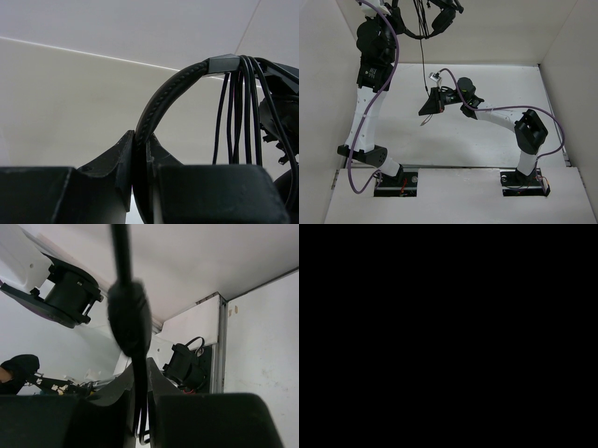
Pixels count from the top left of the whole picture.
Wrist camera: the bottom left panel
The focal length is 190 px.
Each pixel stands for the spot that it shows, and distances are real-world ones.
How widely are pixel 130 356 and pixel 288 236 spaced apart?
0.56 meters

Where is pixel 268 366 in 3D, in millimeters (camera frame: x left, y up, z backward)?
(-242, -60, -373)

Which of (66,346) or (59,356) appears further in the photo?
(59,356)

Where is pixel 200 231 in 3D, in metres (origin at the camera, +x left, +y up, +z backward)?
(-0.132, 0.278, -0.480)

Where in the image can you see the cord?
(141, 401)

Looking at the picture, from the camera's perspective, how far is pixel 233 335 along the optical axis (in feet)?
1.59

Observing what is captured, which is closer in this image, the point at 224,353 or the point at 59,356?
the point at 224,353

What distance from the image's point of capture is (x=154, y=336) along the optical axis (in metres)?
0.39

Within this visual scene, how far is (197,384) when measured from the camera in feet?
1.52

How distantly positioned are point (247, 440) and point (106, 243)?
2.043ft

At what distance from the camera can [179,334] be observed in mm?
676

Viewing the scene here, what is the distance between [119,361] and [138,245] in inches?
23.58

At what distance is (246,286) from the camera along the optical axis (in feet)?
1.92

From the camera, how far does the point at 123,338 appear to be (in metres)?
0.09

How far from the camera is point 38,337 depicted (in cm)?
126.8

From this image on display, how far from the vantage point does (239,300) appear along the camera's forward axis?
531mm

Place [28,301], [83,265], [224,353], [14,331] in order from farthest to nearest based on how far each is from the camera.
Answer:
[14,331]
[83,265]
[224,353]
[28,301]
